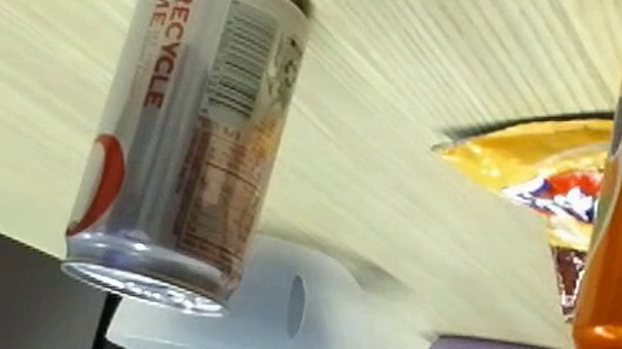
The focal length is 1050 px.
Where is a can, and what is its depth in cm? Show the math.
Location: (207, 69)
Edges: (105, 106), (274, 155)
Size in the image = sqrt((274 - 105)^2 + (155 - 106)^2) = 176 px
Actual size: about 5.0 cm
Distance from the camera = focal length * actual size / size in the image = 1050 * 5.0 / 176 = 29.8 cm
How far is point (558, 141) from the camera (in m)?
0.356
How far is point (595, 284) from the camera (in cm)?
26.4
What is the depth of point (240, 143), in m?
0.299
